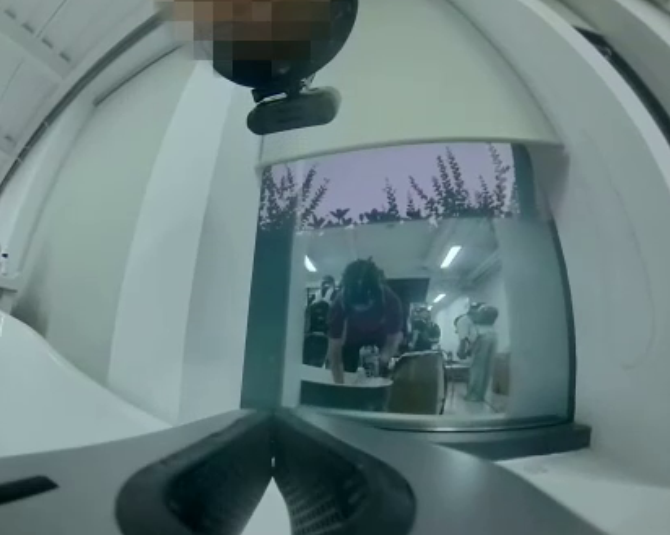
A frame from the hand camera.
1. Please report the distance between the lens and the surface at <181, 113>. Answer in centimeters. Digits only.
50
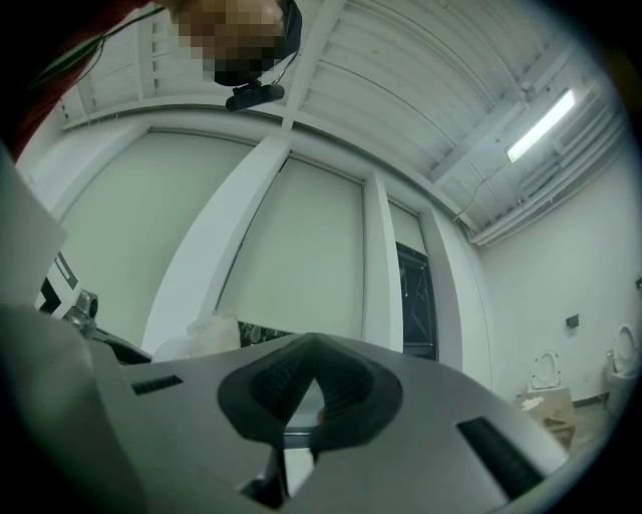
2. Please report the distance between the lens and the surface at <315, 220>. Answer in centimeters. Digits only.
103
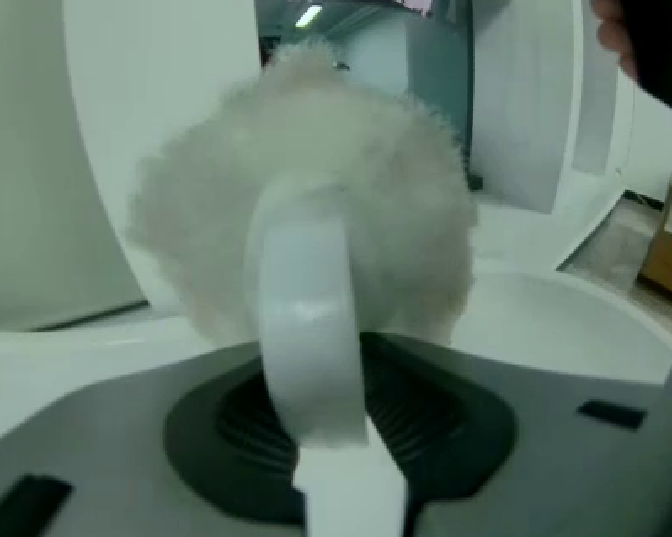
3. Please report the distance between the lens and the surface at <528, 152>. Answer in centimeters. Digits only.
61
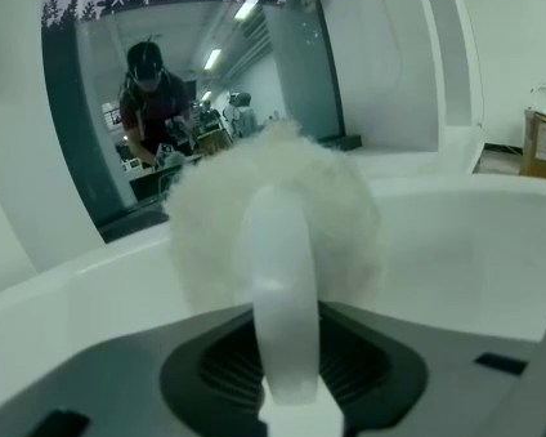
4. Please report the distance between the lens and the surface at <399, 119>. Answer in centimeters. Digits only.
48
